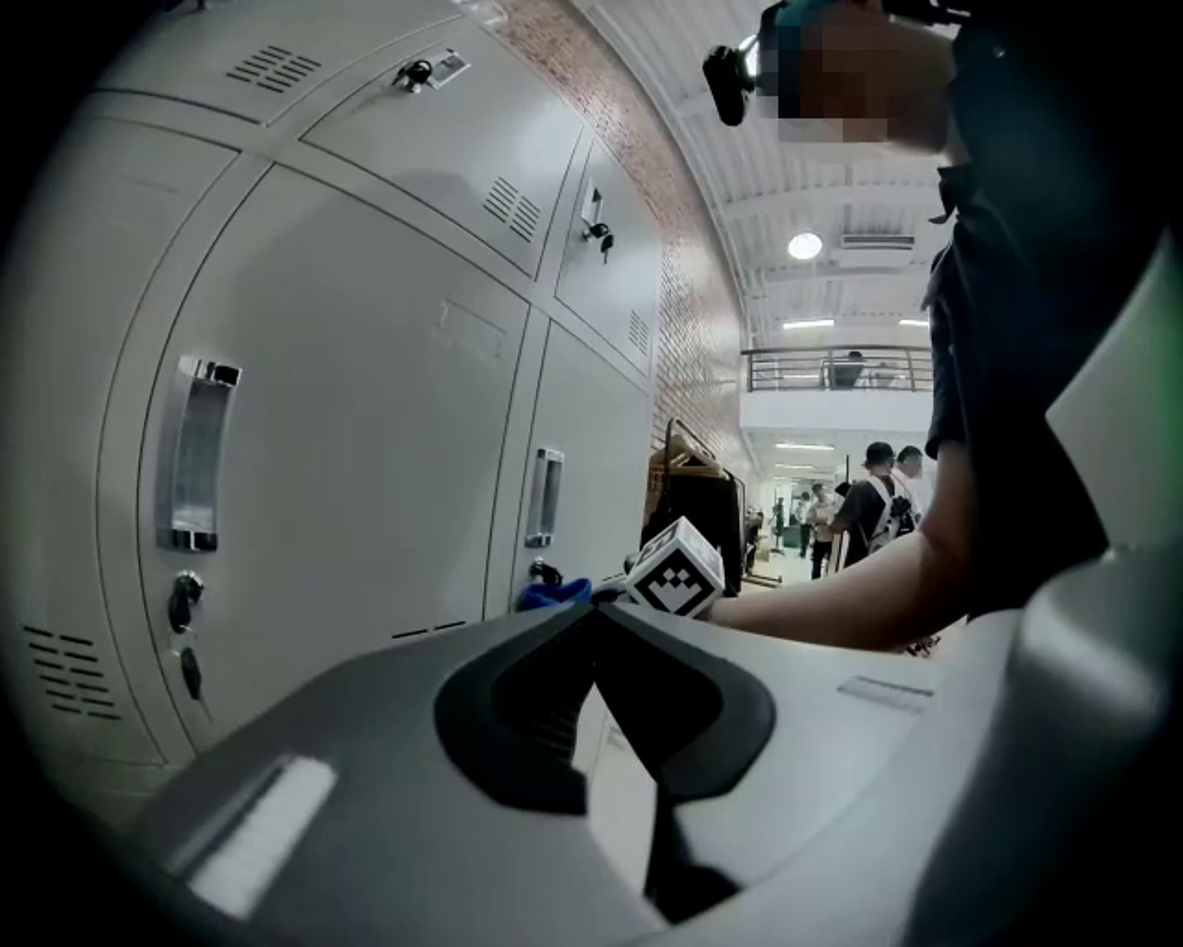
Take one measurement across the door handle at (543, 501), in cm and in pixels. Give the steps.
Actual size ≈ 10.5 cm
Edges: (537, 546), (551, 450)
Apparent size = √((551 − 537)² + (546 − 450)²) = 97 px
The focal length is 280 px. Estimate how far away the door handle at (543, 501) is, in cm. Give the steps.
Distance = focal length × actual size ÷ apparent size = 280 × 10.5 ÷ 97 = 30.3 cm
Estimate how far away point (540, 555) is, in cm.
29.6
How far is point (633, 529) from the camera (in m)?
0.47
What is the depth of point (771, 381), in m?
4.26
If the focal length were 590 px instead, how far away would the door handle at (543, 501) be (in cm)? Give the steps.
Distance = focal length × actual size ÷ apparent size = 590 × 10.5 ÷ 97 = 63.9 cm
